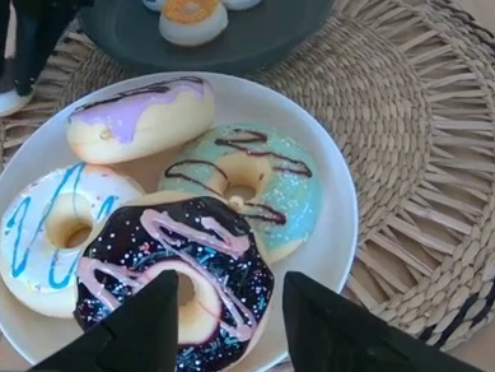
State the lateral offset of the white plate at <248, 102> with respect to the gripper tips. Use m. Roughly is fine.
For the white plate at <248, 102>: 0.02 meters right.

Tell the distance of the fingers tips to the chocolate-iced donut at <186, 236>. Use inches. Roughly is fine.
That's about 2 inches.

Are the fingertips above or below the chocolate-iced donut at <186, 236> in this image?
In the image, the fingertips are below the chocolate-iced donut at <186, 236>.

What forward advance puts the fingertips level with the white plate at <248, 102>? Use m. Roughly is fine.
Approx. 0.17 meters.

